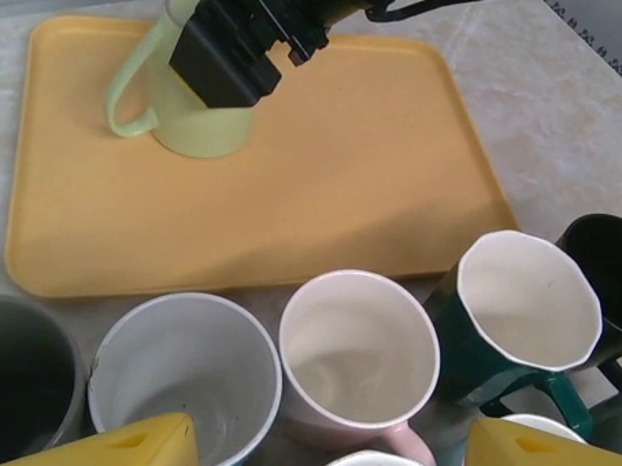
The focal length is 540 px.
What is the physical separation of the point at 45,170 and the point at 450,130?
34.5 cm

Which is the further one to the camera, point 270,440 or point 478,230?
point 478,230

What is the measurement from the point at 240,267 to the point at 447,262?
161mm

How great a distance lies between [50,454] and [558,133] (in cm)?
56.6

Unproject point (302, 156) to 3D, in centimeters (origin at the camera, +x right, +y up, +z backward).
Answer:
(-0.7, 6.3, -45.0)

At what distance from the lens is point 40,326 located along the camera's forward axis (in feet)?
0.764

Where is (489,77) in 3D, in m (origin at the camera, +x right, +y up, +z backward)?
(0.191, 0.165, -0.570)

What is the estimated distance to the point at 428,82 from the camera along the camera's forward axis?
0.537 meters

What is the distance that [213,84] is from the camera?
1.075 feet

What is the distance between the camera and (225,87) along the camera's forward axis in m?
0.325

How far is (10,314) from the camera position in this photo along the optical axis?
0.756ft

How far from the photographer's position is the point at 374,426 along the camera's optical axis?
0.780 feet

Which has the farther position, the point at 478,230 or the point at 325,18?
the point at 478,230

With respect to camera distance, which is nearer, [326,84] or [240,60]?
[240,60]

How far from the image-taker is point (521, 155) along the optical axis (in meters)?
0.513

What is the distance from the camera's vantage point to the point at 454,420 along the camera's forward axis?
353mm

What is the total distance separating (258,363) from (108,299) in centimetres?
14.2

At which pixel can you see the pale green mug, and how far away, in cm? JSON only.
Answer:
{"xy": [207, 132], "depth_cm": 40.2}
